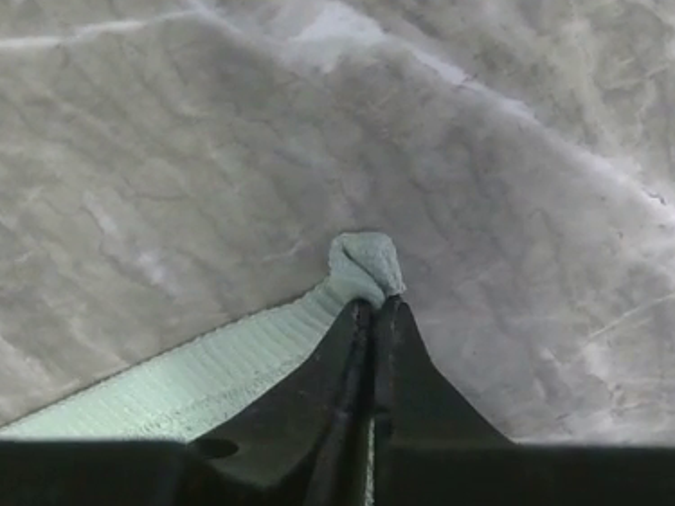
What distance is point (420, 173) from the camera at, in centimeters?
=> It's about 13.8 cm away.
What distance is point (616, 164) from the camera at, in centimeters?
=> It's about 13.4 cm away.
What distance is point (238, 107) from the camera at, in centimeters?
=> It's about 13.4 cm away.
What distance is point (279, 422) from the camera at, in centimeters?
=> It's about 8.5 cm away.
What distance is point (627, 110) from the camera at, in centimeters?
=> It's about 12.9 cm away.
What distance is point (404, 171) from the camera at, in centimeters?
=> It's about 13.8 cm away.
